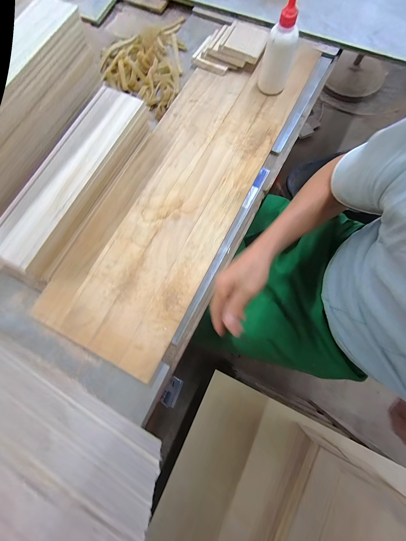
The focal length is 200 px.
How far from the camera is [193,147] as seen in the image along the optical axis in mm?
429

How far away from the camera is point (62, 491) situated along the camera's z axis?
176mm

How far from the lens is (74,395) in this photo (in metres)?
0.31

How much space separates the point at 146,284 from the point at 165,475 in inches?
32.19

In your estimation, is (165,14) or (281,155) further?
(165,14)

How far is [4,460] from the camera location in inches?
6.89

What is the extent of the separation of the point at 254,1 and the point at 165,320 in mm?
860

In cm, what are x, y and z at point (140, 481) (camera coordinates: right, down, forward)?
(-7.4, 24.7, 23.2)

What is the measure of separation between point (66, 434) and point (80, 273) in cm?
24.2

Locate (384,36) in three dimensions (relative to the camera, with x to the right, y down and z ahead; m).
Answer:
(0.436, -0.563, 0.475)

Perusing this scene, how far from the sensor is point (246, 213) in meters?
0.40

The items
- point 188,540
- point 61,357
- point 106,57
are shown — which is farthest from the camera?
point 188,540

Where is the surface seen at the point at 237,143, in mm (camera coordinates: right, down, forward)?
(76, -274, 428)

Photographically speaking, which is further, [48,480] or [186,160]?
[186,160]

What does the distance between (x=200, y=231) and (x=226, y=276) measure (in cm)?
14.6

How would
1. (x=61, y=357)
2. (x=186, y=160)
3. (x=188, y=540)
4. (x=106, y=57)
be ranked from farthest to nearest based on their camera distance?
(x=188, y=540) → (x=106, y=57) → (x=186, y=160) → (x=61, y=357)

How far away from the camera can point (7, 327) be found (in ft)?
1.20

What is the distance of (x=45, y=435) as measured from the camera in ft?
0.72

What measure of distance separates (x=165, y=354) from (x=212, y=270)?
171mm

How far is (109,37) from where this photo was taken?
54.4 centimetres

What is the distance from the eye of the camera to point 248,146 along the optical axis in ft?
1.40

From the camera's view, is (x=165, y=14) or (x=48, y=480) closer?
(x=48, y=480)

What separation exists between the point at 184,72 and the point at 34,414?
2.414 ft
